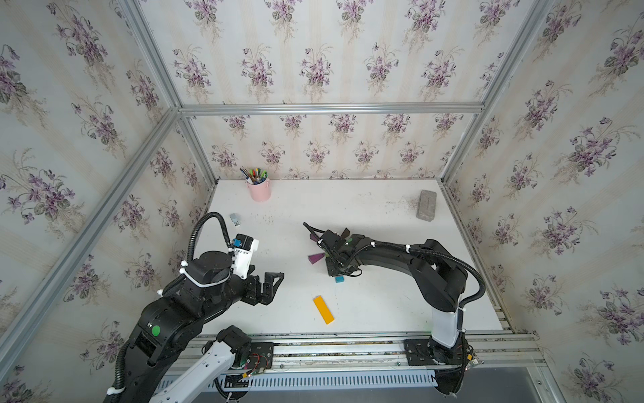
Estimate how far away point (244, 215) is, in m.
1.086
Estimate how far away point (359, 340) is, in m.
0.778
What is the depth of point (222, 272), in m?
0.427
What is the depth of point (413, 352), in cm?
74.4
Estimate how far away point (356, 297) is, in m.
0.860
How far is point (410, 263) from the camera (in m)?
0.514
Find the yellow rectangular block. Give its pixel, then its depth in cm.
(326, 316), 82.0 cm
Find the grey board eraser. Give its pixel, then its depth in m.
(427, 202), 1.104 m
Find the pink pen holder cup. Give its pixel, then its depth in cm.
(259, 195), 112.9 cm
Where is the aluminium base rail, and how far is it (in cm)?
(364, 363), 73.4 cm
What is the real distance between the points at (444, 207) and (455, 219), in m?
0.072
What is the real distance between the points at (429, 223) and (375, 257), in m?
0.571
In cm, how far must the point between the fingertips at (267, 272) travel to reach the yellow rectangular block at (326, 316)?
31.6
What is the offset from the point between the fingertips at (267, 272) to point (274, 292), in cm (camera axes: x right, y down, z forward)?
3.0, 2.6, -6.7
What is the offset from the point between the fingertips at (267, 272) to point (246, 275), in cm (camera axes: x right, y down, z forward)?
-2.2, -2.3, -10.3
